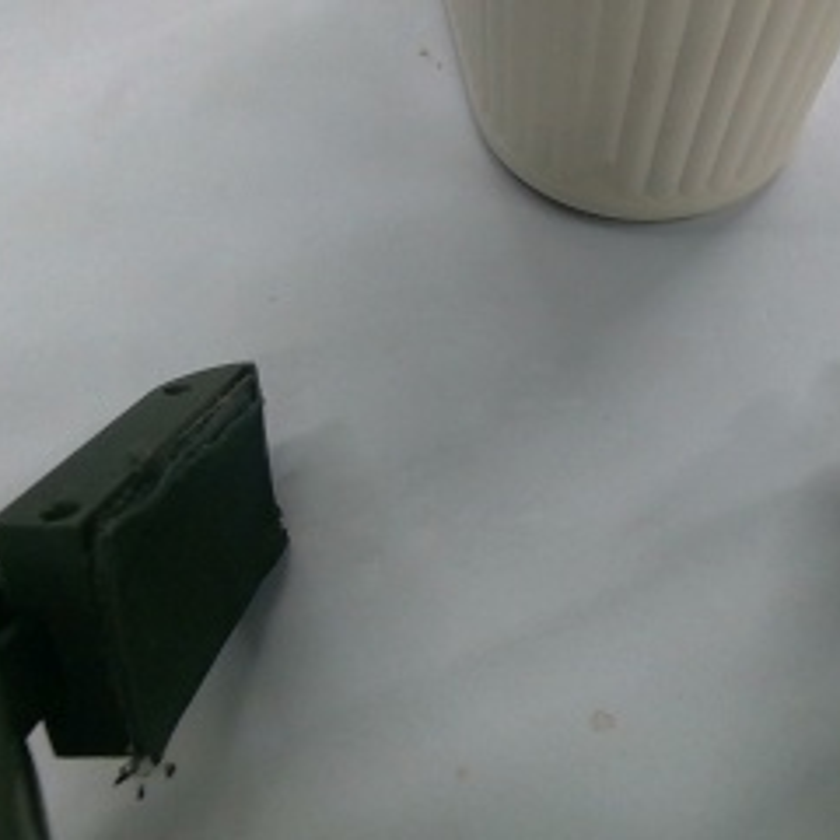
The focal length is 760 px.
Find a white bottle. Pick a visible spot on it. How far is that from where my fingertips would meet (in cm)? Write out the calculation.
Where the fingertips would meet: at (596, 434), depth ≈ 11.2 cm
White bottle: at (638, 96), depth ≈ 10.1 cm
Forward = object depth - fingertip depth = 10.1 - 11.2 = -1.1 cm
Right of the fingertips ≈ 0.5 cm
Down from the fingertips ≈ -4.5 cm
Distance = sqrt(forward^2 + right^2 + down^2) = sqrt((-1.1)^2 + 0.5^2 + (-4.5)^2) = 4.7 cm
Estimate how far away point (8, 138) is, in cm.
12.8
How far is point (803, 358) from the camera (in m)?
0.11
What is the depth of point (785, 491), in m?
0.11
